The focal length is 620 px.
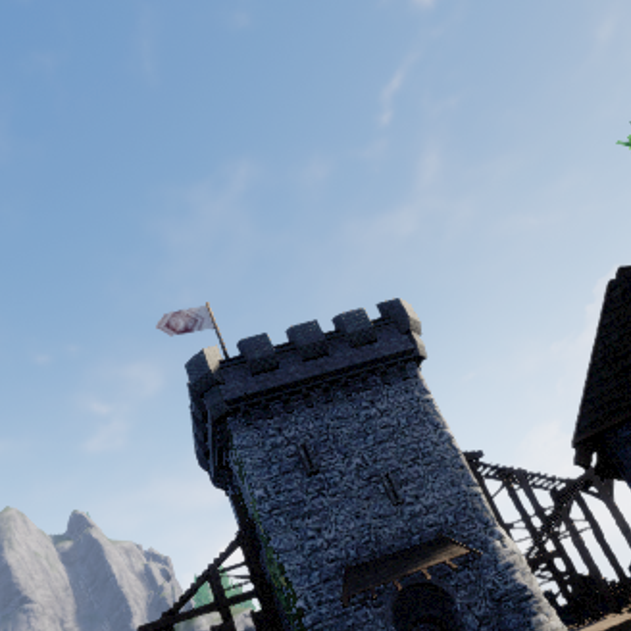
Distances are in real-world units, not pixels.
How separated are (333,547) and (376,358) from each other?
9.36 metres

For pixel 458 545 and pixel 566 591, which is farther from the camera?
pixel 566 591

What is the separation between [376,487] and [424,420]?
424cm

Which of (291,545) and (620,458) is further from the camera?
(291,545)

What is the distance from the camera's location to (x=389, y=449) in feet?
91.3

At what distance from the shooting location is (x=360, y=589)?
23.3 meters

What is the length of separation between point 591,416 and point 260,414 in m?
17.7

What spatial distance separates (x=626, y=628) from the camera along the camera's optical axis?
858 inches

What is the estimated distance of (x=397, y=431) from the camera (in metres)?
28.4

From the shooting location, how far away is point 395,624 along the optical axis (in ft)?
79.0

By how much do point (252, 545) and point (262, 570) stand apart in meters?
1.26

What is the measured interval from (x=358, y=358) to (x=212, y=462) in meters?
10.4

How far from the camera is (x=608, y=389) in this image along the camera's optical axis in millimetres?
12572

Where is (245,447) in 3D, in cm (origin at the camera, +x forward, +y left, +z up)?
(2690, 320, -610)

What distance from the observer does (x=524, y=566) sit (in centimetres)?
2554

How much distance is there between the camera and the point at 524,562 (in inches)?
1013

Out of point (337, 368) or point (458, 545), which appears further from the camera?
point (337, 368)

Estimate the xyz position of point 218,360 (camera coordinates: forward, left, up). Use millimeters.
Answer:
(28794, 4644, -2366)

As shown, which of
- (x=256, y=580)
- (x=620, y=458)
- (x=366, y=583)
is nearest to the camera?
(x=620, y=458)

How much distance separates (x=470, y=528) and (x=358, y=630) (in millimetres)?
6707

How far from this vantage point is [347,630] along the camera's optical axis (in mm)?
22934

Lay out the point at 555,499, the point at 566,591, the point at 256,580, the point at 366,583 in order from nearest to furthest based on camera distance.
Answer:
the point at 366,583 → the point at 256,580 → the point at 566,591 → the point at 555,499

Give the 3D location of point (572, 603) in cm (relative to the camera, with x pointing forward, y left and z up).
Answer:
(3059, -1319, -1500)
